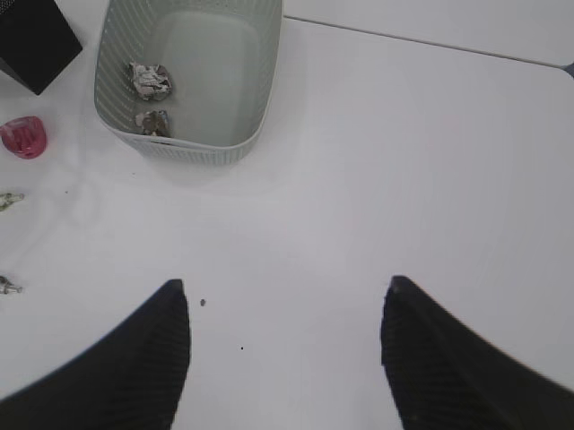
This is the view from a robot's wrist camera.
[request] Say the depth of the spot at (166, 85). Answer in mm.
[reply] 459 millimetres
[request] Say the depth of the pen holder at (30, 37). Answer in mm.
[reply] 409 millimetres
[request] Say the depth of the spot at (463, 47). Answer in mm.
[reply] 534 millimetres
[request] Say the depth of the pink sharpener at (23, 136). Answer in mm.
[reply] 440 millimetres
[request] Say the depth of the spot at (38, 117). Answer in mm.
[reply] 461 millimetres
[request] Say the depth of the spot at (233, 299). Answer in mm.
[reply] 440 millimetres
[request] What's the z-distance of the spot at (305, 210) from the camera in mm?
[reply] 468 millimetres
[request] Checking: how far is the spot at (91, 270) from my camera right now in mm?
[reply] 432 millimetres
